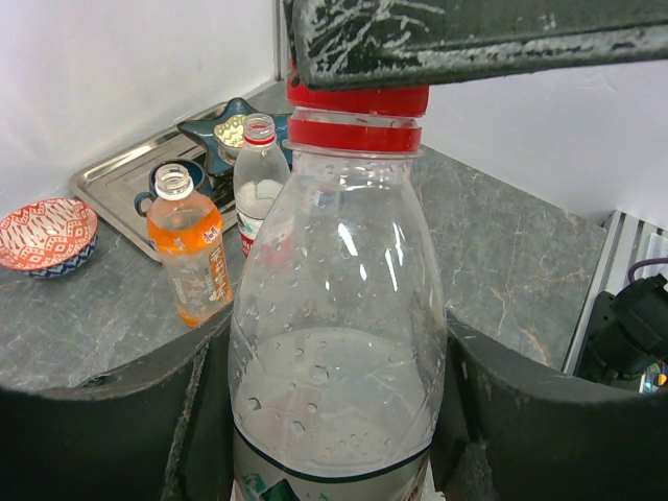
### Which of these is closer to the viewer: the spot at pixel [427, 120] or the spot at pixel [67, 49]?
The spot at pixel [67, 49] is closer to the camera.

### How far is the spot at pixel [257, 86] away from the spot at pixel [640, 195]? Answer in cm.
Around 76.0 cm.

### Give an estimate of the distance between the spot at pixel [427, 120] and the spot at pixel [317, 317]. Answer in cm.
Approximately 77.7 cm.

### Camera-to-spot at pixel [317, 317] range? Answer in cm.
About 8.8 cm.

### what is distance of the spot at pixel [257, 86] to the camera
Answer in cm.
It's about 88.7 cm away.

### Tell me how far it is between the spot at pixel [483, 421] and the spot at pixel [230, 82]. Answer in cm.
Somewhere around 86.4 cm.

